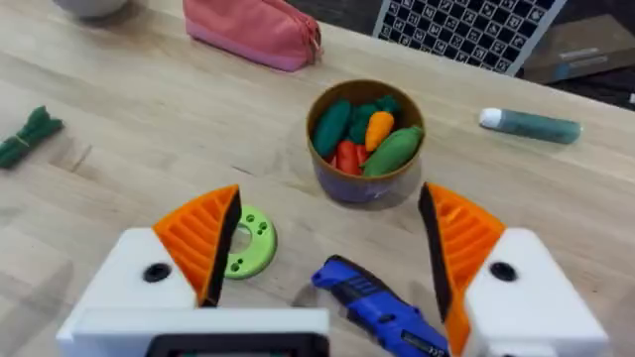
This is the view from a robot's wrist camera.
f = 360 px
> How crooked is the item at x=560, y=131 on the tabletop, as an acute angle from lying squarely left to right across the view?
14°
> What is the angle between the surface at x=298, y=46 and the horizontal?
79°
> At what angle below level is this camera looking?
63°
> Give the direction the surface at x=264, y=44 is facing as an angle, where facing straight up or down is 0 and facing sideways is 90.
70°
